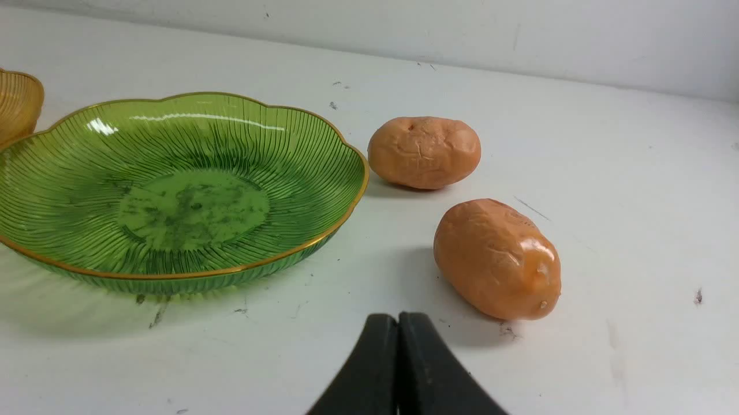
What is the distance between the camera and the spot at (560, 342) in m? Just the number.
0.333
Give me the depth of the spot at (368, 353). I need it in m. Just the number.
0.095
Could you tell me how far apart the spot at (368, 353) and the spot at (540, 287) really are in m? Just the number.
0.224
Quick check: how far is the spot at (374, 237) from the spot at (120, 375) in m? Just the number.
0.191
